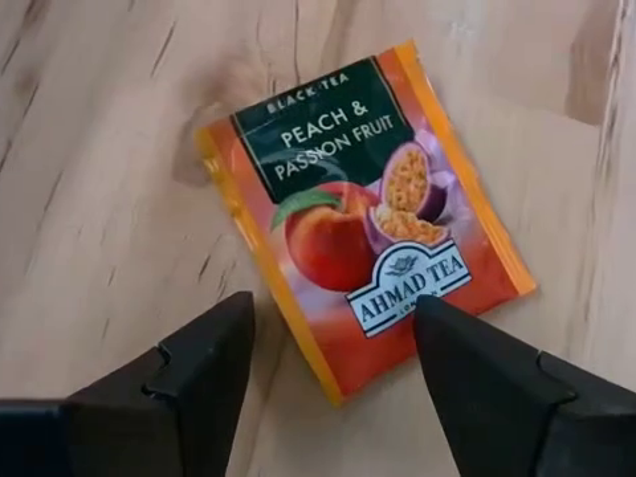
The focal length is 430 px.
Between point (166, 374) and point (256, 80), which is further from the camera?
point (256, 80)

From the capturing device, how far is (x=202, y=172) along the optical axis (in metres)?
0.10

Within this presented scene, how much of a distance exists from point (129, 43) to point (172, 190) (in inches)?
1.40

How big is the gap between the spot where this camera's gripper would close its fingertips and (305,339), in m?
0.02

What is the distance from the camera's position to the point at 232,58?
9.9 cm

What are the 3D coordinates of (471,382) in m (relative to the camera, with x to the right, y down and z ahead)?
(0.028, 0.027, 0.080)

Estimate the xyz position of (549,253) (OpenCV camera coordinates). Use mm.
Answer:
(56, 4, 106)

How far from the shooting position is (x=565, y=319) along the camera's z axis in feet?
0.34

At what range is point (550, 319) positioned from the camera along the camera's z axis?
104 mm

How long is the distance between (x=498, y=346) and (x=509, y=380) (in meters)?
0.01

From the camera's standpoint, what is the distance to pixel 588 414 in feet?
0.18

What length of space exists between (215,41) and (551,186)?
0.09 metres

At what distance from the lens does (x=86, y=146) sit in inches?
3.62

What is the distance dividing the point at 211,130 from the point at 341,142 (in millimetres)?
30

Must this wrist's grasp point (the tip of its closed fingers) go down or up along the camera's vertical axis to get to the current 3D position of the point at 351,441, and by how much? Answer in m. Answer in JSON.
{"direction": "down", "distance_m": 0.025}

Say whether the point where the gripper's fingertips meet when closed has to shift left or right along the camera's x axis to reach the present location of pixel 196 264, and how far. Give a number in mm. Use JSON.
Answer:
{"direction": "left", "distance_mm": 33}

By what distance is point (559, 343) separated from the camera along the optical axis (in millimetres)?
104

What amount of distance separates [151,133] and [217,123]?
0.049 feet

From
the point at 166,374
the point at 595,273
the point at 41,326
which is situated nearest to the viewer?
the point at 166,374

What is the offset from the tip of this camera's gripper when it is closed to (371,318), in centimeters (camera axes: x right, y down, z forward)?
(0.6, -0.2, -1.2)

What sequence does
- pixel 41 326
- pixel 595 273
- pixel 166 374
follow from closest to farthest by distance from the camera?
pixel 166 374 → pixel 41 326 → pixel 595 273

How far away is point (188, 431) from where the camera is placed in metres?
0.06

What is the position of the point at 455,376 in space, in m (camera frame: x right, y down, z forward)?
(0.027, 0.027, 0.085)

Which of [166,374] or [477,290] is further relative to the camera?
[477,290]

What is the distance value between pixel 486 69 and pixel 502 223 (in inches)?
1.54

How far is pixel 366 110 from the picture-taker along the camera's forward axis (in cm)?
10.2
